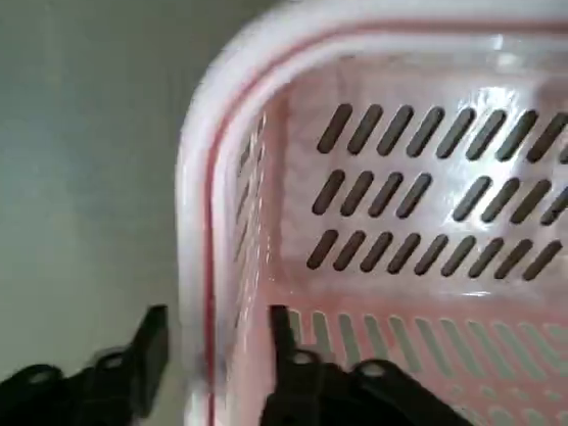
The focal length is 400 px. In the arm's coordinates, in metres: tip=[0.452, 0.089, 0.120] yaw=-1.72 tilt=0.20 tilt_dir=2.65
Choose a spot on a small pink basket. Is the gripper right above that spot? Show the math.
Small pink basket: at (393, 159)
Going straight down, the gripper lands at: (220, 321)
Offset right in the image ≈ 0.095 m
Offset up in the image ≈ 0.039 m
Image right, in the arm's axes = (cos(yaw), sin(yaw)) = (cos(-1.72), sin(-1.72)) = (-0.149, -0.989)
Image up, in the arm's axes = (-sin(yaw), cos(yaw)) = (0.989, -0.149)
Move = offset right × image right + offset up × image up = 0.095 × (-0.149, -0.989) + 0.039 × (0.989, -0.149) = (0.024, -0.100) m
Target = tip + move = (0.452, 0.089) + (0.024, -0.100) = (0.476, -0.011) m
Distance to move = √(0.024² + (-0.100)²) = 0.103 m
Lined up (within 0.02 m)? 0.103 ≥ 0.02, so no
